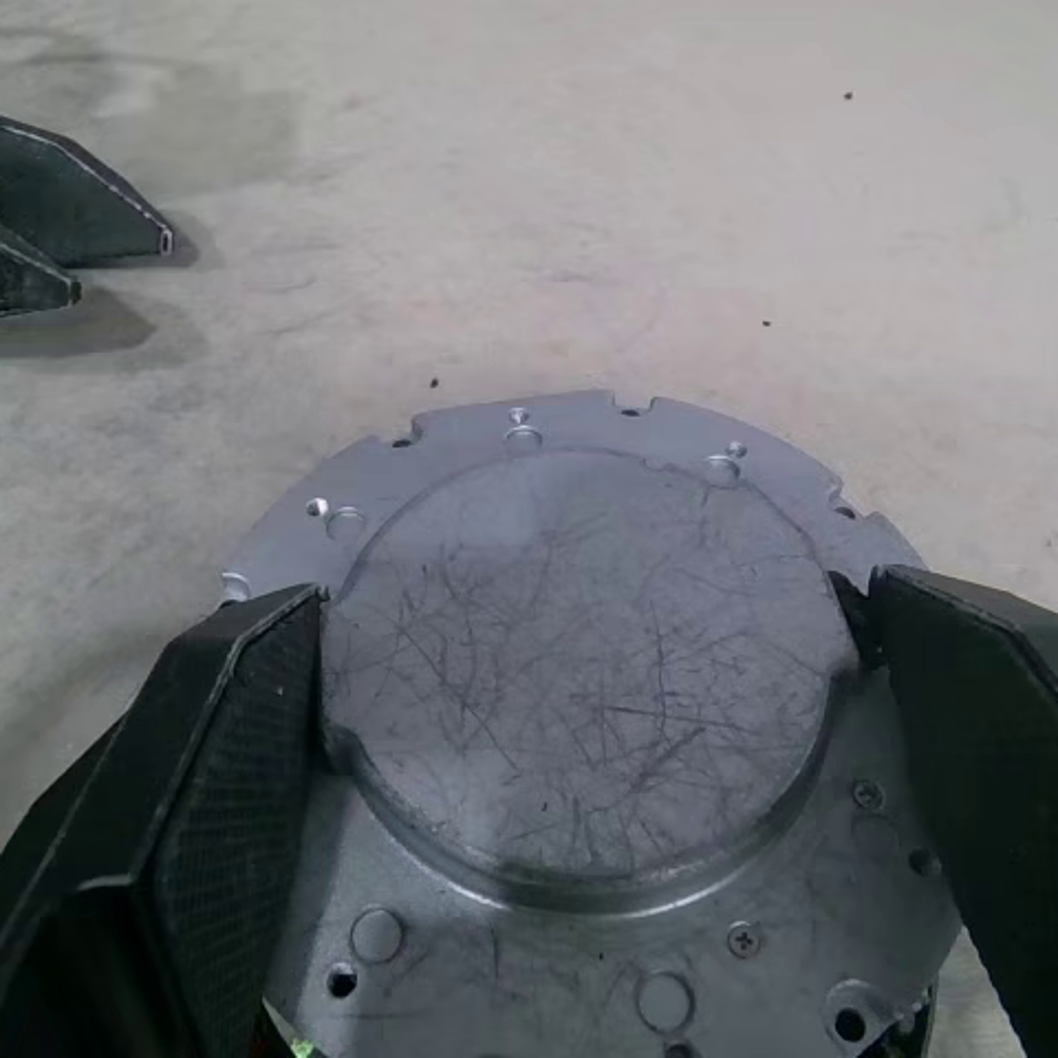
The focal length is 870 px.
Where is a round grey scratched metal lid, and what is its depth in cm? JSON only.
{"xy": [605, 726], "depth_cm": 8.8}
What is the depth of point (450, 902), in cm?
8.1
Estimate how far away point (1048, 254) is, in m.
0.198
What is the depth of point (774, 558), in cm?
10.1
